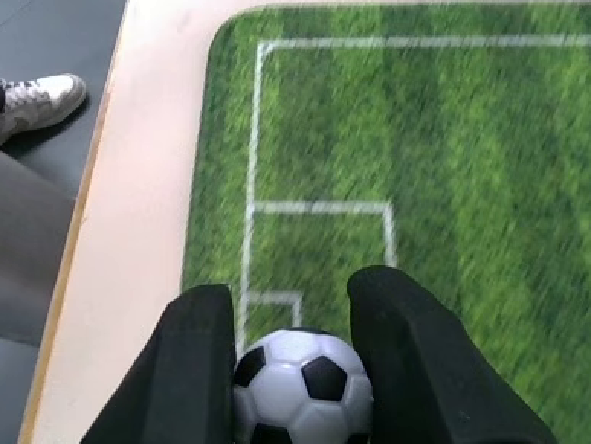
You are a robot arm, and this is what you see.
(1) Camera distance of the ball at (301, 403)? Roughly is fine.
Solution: about 8cm
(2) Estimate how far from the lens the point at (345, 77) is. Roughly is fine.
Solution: about 16cm
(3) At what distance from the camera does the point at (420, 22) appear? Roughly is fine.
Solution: about 17cm
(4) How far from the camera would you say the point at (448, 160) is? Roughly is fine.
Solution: about 14cm
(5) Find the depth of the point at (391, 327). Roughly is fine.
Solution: about 8cm
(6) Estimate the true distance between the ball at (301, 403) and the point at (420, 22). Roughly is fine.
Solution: about 12cm
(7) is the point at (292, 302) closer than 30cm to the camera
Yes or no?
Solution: yes
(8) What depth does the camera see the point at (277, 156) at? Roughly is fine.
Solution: about 15cm
